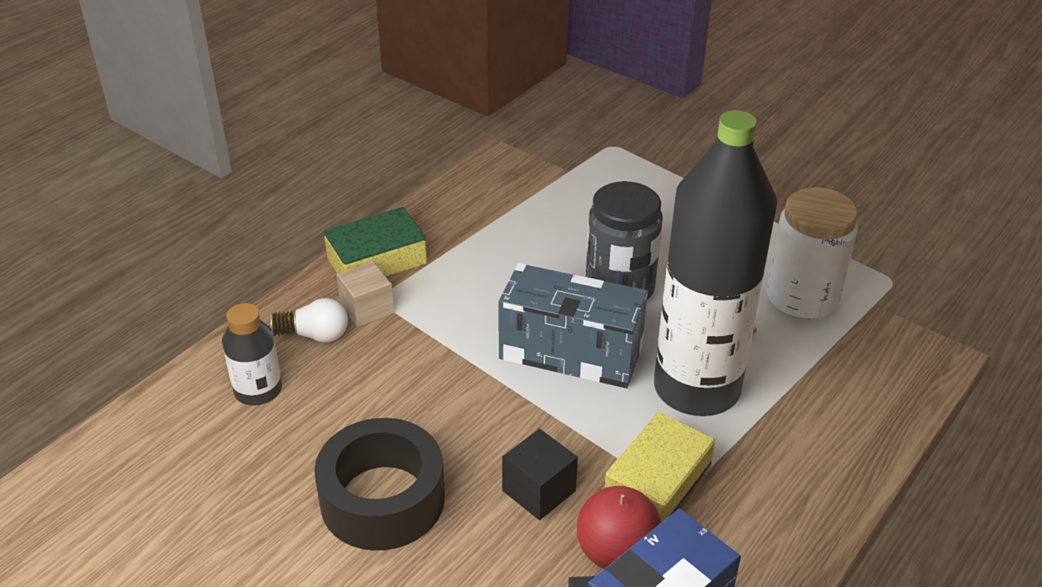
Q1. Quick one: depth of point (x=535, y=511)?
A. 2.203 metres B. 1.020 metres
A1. B

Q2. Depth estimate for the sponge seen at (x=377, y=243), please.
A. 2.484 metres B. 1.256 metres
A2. B

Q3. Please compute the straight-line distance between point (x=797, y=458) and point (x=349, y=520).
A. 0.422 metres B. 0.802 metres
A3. A

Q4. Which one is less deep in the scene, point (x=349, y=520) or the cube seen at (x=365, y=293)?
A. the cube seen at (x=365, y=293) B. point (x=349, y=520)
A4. B

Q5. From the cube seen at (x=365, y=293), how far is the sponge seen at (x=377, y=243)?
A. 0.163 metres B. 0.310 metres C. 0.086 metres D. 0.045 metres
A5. C

